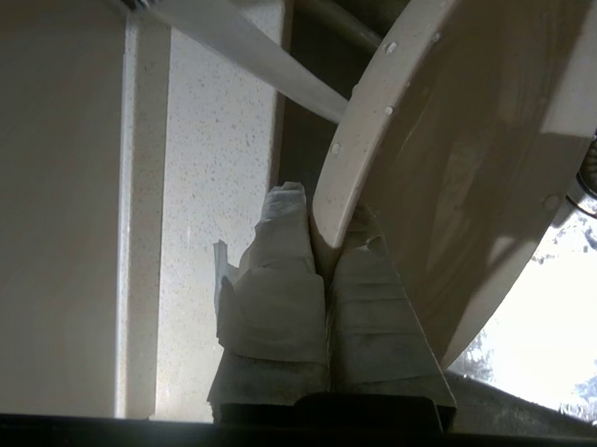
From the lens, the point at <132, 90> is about 13.8 in away.
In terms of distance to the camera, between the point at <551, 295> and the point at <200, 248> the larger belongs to the point at <551, 295>.
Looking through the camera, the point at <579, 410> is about 15.9 in away.
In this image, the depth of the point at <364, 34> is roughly 15.3 in.
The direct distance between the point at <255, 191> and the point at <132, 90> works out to 5.9 in.
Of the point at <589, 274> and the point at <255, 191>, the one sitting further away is the point at <589, 274>.
